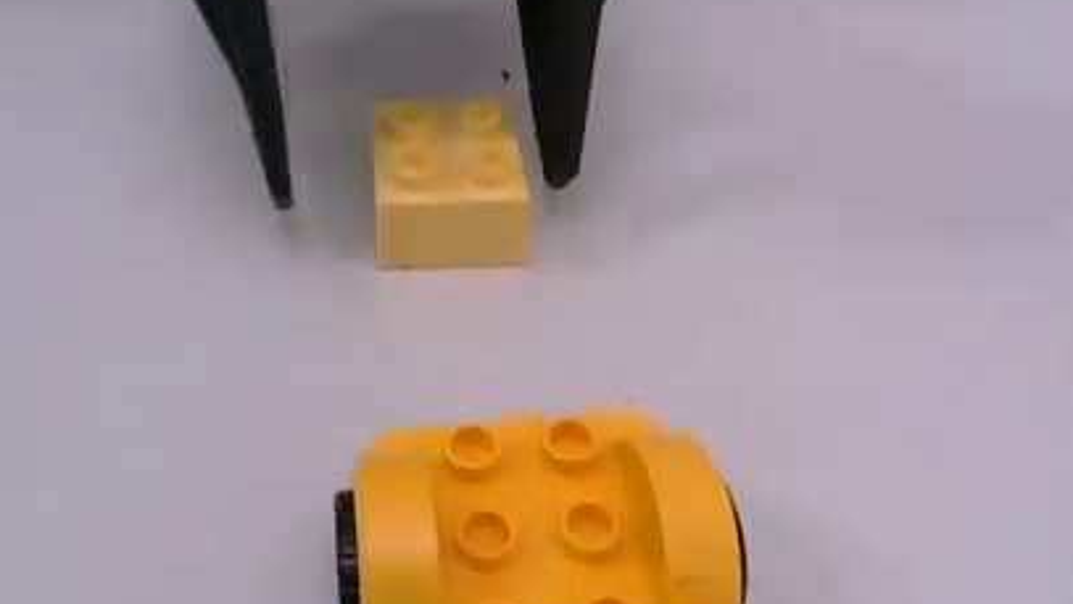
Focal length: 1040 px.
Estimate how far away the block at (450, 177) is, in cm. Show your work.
Real size ≈ 3.6 cm
Edge pixels: (448, 107), (453, 268)
Size in the image = √((453 − 448)² + (268 − 107)²) = 161 px
Distance = focal length × real size ÷ size in the image = 1040 × 3.6 ÷ 161 = 23.3 cm
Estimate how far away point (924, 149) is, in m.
0.26
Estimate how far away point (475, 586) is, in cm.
15.0
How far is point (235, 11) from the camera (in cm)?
19.9
